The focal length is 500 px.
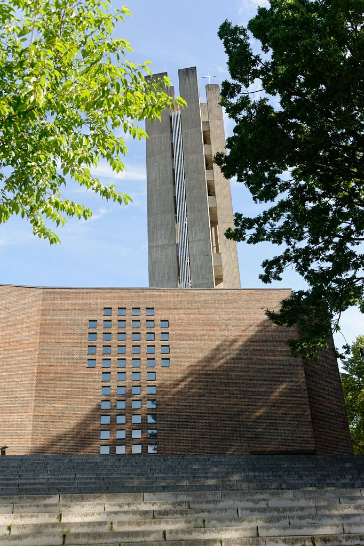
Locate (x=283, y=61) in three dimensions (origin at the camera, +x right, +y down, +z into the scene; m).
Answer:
(2.31, -4.81, 11.38)

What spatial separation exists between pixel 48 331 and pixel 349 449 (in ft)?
44.5

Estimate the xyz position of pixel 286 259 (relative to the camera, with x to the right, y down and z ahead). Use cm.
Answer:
(322, -40, 1538)

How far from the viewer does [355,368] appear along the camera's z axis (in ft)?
99.4

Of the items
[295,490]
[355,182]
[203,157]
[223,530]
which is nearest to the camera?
[223,530]

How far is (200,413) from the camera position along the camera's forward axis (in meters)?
20.5

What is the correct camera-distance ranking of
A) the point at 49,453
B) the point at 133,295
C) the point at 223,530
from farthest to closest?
the point at 133,295, the point at 49,453, the point at 223,530

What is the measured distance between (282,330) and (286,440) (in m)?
4.81

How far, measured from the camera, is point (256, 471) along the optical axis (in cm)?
1146

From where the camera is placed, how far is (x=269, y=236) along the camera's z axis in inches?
595

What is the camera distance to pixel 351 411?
3017 cm

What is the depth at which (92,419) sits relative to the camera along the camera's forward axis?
65.5ft

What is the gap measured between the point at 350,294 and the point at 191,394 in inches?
345

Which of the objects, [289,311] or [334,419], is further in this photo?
[334,419]

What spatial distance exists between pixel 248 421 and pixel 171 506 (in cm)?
1508

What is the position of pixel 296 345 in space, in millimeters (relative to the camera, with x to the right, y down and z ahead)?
(3818, 2412, 16688)

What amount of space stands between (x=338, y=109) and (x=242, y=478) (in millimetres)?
8323

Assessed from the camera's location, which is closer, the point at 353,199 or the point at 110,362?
the point at 353,199

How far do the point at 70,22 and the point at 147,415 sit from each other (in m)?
15.8

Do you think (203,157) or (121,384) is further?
(203,157)

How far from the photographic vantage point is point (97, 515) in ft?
18.4

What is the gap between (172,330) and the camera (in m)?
22.1

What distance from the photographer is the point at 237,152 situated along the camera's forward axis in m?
13.1
